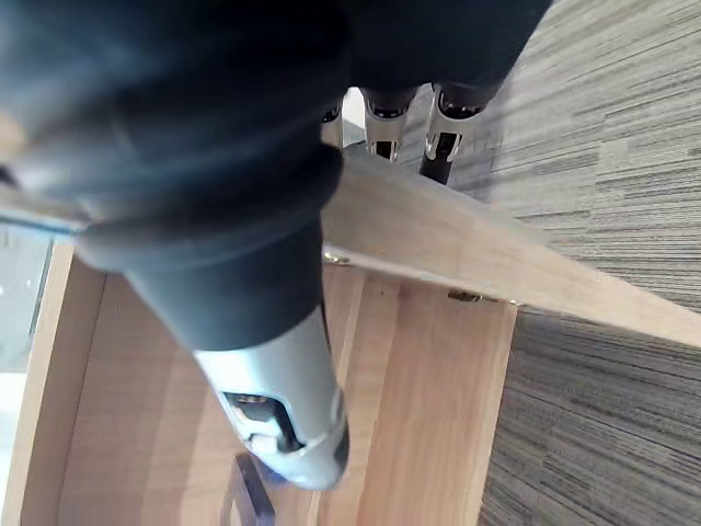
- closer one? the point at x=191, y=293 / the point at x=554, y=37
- the point at x=191, y=293
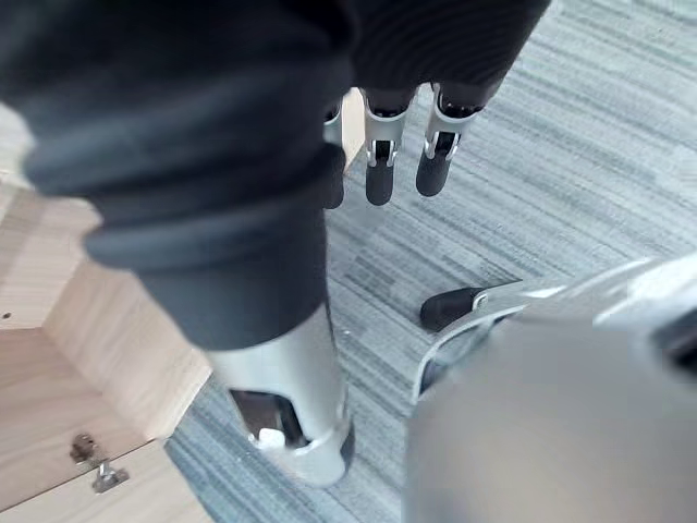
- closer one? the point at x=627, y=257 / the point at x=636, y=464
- the point at x=636, y=464
